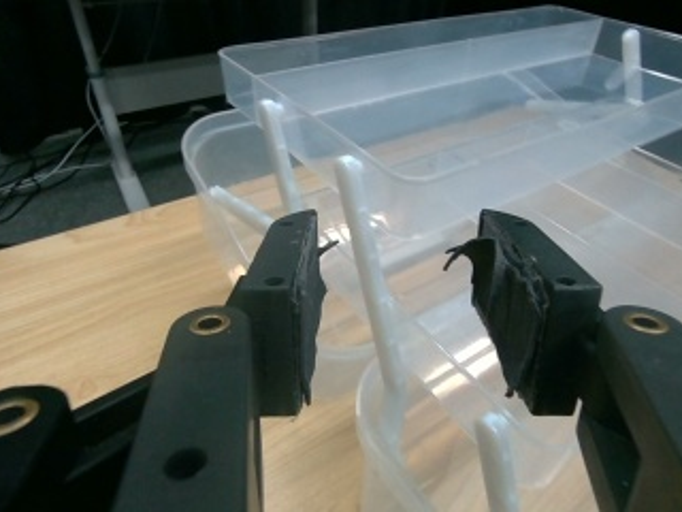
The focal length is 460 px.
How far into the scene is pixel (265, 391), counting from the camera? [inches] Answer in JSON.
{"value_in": 3.3}
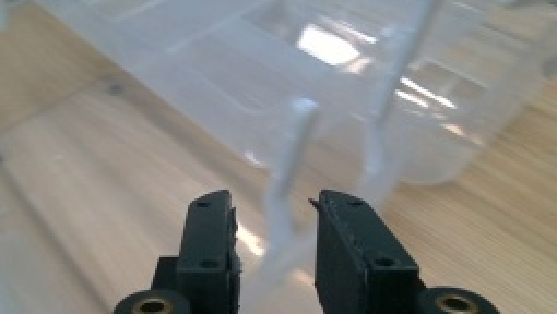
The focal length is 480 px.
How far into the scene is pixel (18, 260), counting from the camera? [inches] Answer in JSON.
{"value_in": 11.7}
